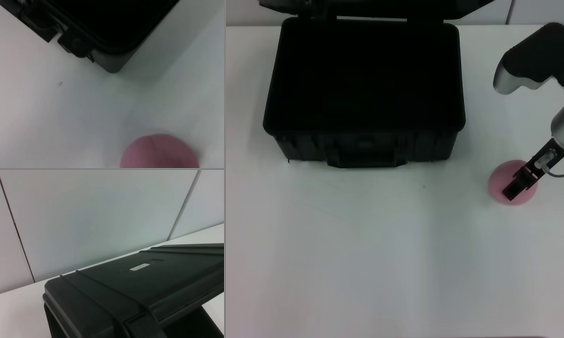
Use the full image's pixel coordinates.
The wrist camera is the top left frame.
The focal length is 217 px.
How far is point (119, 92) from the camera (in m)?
0.22
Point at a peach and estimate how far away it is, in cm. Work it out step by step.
Pixel: (159, 154)
Edges: (125, 151), (192, 151)
Size in the image = 192 - 125 = 67 px
Real size ≈ 6.7 cm
Distance = focal length × real size / size in the image = 217 × 6.7 / 67 = 21.7 cm
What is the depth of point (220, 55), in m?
0.22
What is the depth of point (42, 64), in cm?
21.9
